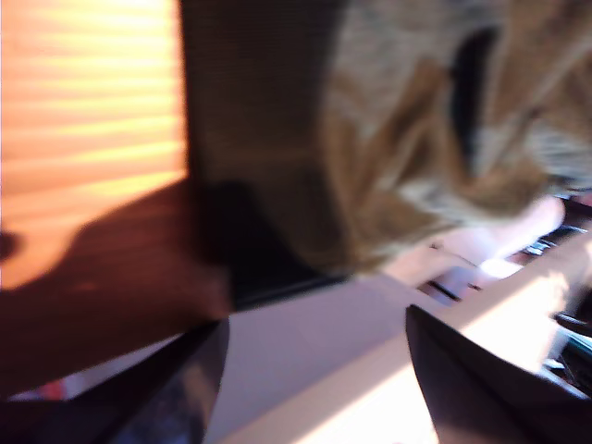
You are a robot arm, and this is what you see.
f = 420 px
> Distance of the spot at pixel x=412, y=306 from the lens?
It's about 0.128 m away.
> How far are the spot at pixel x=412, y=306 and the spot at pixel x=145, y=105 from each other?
It's about 0.092 m.
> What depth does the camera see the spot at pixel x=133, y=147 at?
0.079 m.
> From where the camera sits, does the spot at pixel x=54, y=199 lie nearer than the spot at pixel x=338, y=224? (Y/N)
Y.
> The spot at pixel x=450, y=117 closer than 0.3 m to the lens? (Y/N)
Y.
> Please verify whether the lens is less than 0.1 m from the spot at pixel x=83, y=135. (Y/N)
Y.
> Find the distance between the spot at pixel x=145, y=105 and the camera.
Looks like 0.077 m.
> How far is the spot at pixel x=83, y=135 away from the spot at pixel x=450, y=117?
That's roughly 0.105 m.
